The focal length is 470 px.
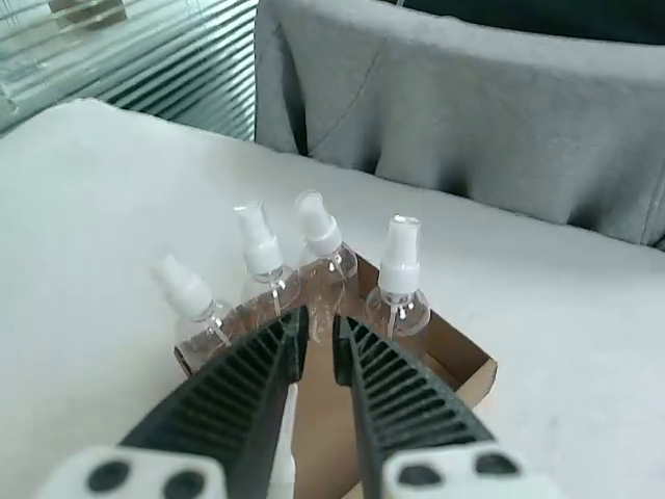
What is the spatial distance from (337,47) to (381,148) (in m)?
0.114

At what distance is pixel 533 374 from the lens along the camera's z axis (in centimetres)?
37.0

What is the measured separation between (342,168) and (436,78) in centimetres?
17.9

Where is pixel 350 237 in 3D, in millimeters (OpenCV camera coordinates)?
(10, -13, 485)

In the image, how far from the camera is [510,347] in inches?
15.31

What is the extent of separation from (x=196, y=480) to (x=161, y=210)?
48.4 cm

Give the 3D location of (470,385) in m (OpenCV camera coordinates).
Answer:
(0.090, 0.095, 0.329)

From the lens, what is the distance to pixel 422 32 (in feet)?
1.351

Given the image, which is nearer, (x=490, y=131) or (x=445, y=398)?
(x=445, y=398)

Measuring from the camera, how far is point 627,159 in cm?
38.8

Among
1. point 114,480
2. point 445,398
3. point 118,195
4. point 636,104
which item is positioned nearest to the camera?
point 114,480

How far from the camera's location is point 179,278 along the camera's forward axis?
27.1 cm

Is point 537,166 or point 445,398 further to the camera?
point 537,166

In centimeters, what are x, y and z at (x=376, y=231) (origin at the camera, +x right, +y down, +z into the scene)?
(3.7, -2.0, 49.2)

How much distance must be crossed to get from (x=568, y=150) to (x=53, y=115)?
66.3 cm

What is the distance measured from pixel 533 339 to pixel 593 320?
0.059 m

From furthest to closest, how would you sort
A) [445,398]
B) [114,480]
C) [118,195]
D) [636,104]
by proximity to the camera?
[118,195] > [636,104] > [445,398] > [114,480]

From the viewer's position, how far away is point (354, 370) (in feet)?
0.351

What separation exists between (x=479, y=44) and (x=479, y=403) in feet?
0.956

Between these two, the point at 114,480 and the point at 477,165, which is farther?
the point at 477,165

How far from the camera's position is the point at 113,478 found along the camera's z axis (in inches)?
2.71

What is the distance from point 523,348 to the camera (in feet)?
1.271

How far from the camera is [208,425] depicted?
3.45 inches
